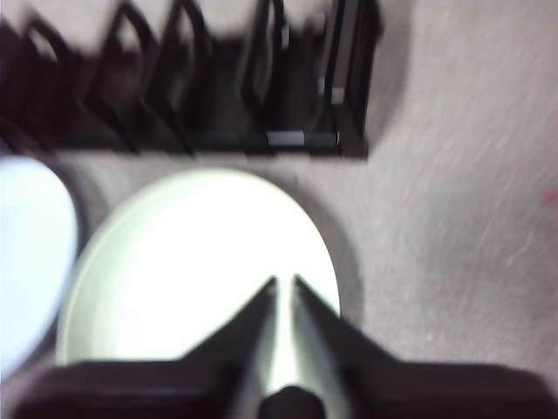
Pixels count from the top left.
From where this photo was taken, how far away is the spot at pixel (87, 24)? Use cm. ~44.5 cm
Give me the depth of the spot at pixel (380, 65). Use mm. ~300 mm
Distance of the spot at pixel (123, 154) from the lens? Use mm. ~355 mm
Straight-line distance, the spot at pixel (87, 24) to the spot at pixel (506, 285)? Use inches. ~19.0 in
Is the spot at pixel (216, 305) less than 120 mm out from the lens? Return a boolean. False
